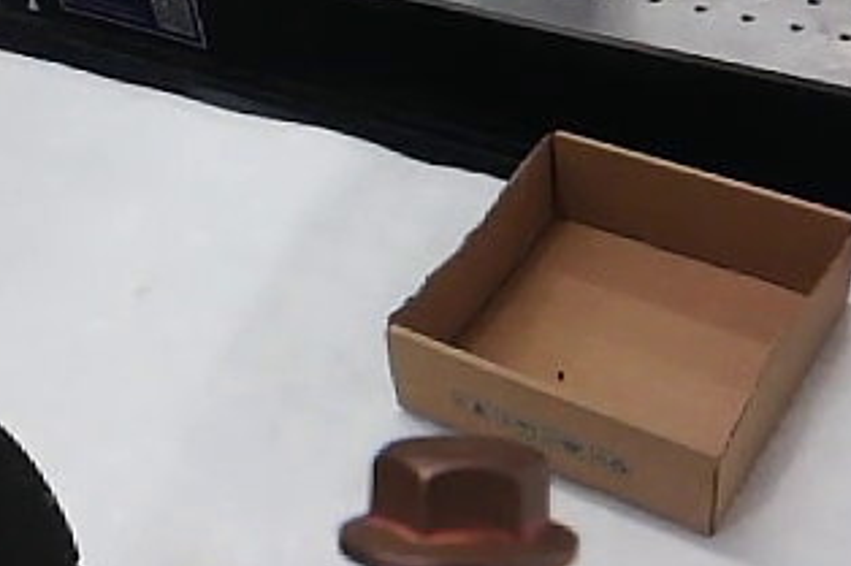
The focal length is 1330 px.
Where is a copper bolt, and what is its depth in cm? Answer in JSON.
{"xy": [462, 526], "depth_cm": 10.8}
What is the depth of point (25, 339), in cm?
63.5
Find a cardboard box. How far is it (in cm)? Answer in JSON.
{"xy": [635, 312], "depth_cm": 60.2}
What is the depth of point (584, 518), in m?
0.534
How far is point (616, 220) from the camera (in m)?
0.631
